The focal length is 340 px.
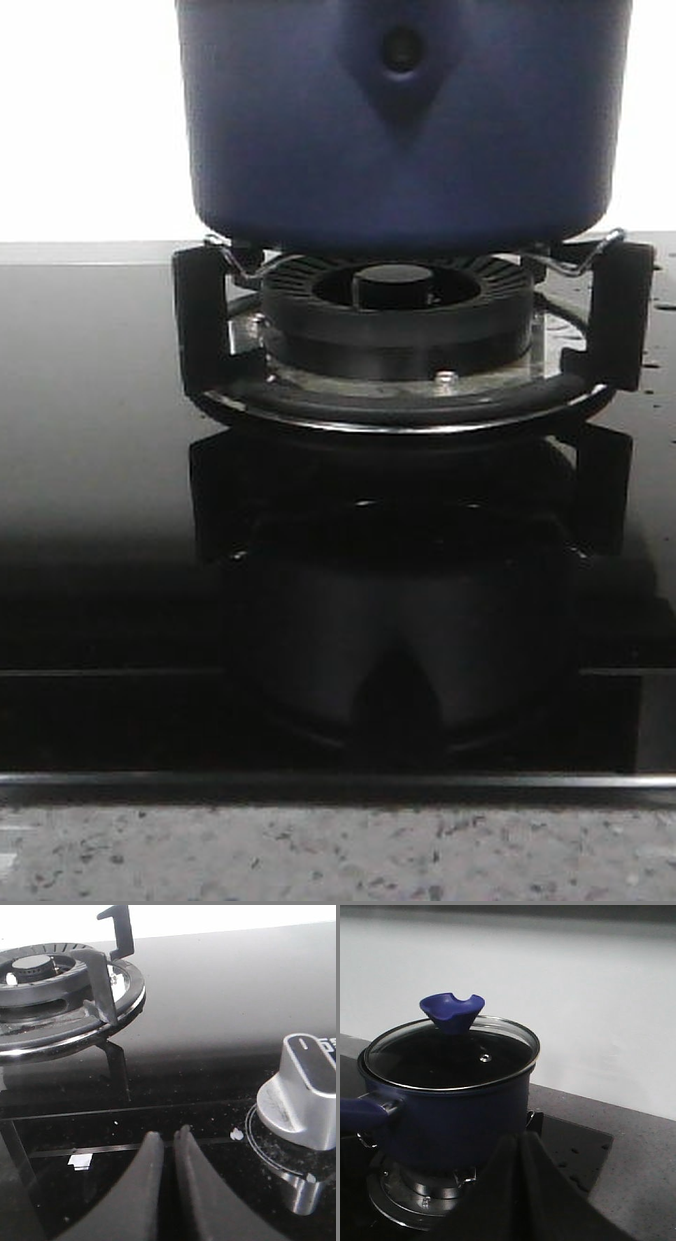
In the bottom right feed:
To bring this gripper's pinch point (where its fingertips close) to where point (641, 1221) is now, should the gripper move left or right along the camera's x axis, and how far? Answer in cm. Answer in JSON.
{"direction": "right", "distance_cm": 13.1}

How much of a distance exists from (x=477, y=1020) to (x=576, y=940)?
236 millimetres

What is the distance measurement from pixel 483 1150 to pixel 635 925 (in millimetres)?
377

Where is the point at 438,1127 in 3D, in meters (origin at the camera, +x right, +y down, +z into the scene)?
(-0.056, 0.045, 0.285)

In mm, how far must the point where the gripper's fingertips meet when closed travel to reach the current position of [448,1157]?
194

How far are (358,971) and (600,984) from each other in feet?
1.67

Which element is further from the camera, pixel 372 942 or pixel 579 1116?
pixel 372 942

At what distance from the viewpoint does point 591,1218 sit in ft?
0.22

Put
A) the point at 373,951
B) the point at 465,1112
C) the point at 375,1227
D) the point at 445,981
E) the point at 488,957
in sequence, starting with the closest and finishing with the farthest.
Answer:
the point at 465,1112, the point at 375,1227, the point at 488,957, the point at 445,981, the point at 373,951

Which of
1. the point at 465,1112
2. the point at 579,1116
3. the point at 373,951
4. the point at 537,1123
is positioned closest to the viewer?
the point at 465,1112

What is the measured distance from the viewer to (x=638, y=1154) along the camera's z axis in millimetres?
454

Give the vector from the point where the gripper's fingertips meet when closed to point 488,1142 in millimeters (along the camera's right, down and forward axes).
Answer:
(-23, 32, 187)

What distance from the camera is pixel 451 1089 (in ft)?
0.89

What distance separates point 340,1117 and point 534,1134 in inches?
7.04

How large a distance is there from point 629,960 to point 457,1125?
1.188 ft

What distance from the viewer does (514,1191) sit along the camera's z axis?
82 millimetres

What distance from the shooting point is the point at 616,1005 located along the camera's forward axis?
0.52m

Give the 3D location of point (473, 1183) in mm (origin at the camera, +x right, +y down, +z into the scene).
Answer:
(-32, 102, 323)

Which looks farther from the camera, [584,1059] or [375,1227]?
[584,1059]

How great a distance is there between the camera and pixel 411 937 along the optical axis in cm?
64.1

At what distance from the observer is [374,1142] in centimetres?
36.3

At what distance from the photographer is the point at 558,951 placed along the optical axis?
0.53 meters

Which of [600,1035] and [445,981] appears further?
[445,981]

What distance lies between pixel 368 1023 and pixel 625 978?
55.4 centimetres

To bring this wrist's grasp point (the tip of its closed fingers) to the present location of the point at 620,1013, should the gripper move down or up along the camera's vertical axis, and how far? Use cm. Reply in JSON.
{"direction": "up", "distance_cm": 12.0}

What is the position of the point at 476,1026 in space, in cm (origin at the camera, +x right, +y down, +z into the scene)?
(-3.4, -5.1, 37.9)

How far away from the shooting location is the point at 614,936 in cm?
48.6
